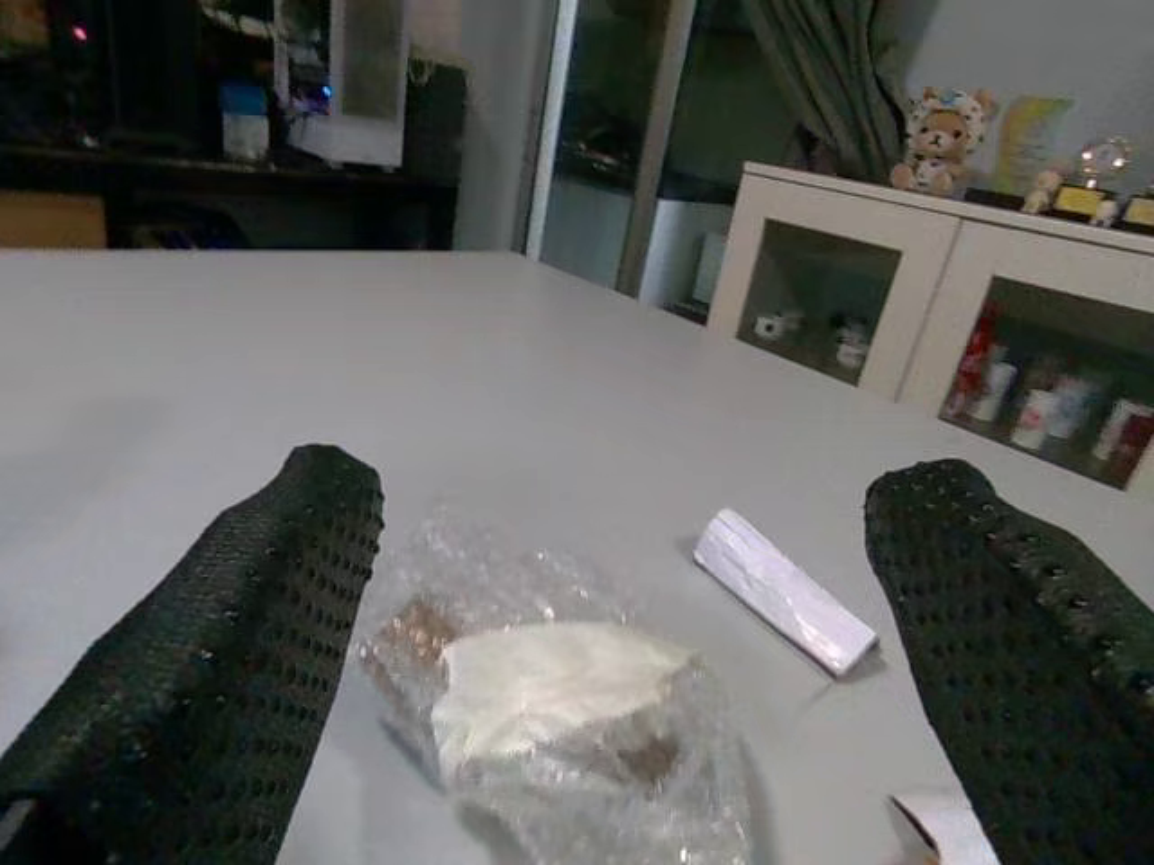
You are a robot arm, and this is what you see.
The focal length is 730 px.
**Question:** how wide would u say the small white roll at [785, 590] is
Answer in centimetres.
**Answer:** 3.0 cm

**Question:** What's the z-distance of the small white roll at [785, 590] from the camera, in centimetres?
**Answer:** 33.7 cm

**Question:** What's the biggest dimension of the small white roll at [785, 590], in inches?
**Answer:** 3.7 in

